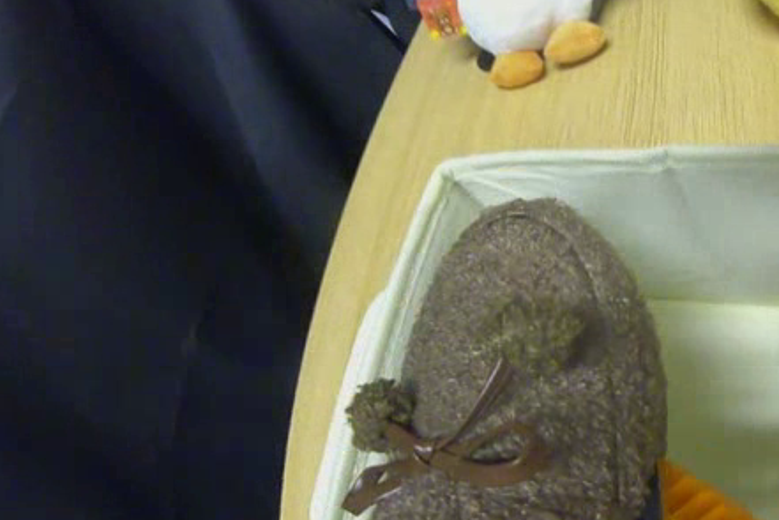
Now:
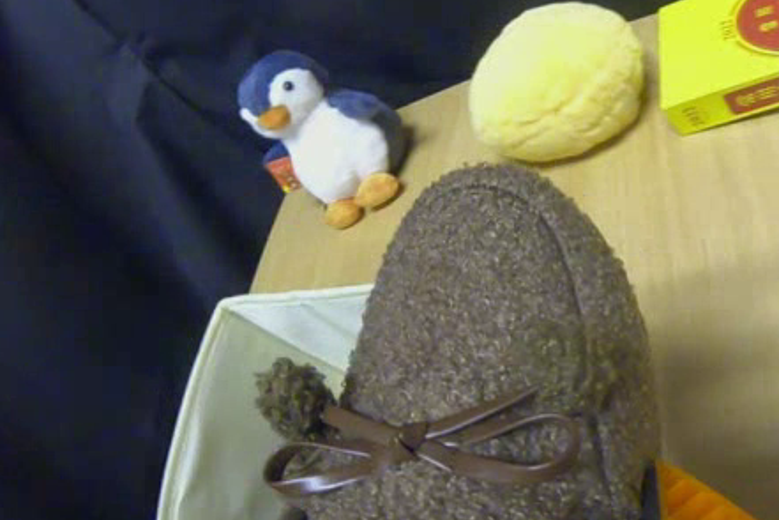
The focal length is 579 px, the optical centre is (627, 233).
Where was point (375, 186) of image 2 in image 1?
[576, 36]
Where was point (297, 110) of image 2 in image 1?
out of view
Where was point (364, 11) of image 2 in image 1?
out of view
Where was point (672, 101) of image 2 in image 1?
out of view
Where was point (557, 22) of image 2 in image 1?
out of view
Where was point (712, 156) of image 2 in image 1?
out of view
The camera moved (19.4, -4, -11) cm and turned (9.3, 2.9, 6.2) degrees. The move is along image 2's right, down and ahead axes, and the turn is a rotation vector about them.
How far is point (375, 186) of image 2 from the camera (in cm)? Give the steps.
In image 1: (576, 36)
Lens distortion: too large to triangulate
Depth by eye ≈ 58.1 cm
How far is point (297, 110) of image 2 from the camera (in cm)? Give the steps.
In image 1: out of view, so can't triangulate
Depth by eye ≈ 51.1 cm
